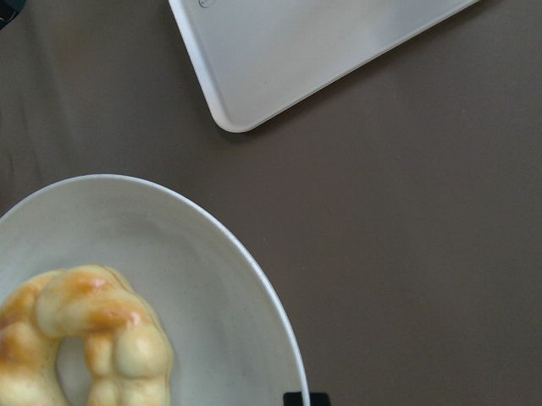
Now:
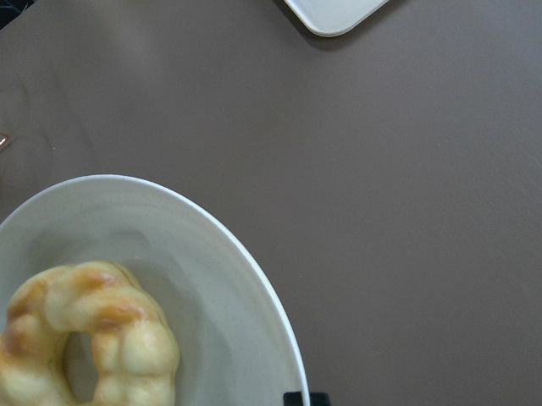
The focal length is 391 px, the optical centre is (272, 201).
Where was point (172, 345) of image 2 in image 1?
moved
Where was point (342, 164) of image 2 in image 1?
hidden
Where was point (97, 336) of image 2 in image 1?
moved
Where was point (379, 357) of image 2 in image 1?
out of view
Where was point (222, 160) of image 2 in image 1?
hidden
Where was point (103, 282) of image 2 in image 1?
moved
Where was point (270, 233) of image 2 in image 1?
hidden
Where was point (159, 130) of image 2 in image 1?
hidden
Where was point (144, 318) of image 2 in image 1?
moved
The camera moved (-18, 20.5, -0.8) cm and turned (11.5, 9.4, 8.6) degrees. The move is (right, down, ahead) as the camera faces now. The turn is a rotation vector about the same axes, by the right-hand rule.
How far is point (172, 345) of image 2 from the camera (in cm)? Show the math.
Match in image 1: it moved, so can't triangulate
Depth by eye ≈ 18.4 cm
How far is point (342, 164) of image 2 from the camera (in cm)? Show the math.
Match in image 1: hidden, so can't triangulate
Depth by eye ≈ 37.9 cm
